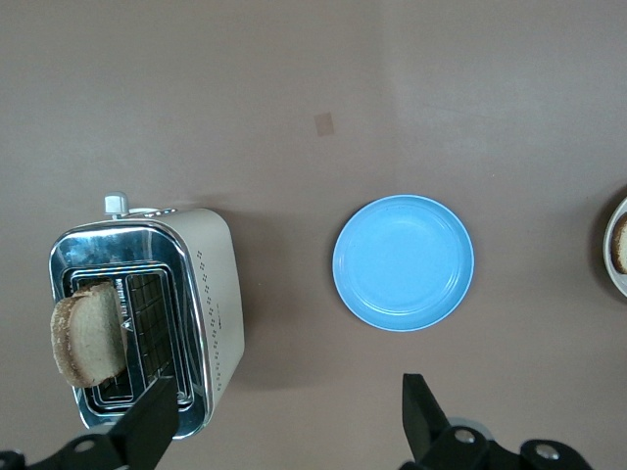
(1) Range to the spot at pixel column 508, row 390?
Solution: approx. 58.6 cm
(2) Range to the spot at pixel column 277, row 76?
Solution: approx. 52.2 cm
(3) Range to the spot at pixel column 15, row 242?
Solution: approx. 57.1 cm
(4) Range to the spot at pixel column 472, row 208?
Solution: approx. 54.3 cm
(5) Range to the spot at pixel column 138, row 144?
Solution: approx. 54.3 cm
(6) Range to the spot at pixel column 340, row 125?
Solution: approx. 53.0 cm
